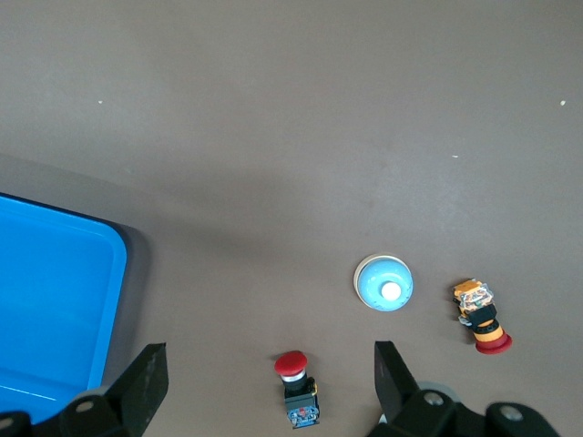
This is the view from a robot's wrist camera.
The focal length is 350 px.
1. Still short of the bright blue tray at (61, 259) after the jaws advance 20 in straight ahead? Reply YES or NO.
NO.
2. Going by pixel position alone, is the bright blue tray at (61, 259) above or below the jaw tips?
In the picture, the bright blue tray at (61, 259) is above the jaw tips.
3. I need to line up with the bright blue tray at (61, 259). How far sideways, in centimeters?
26.1 cm to the left, roughly.
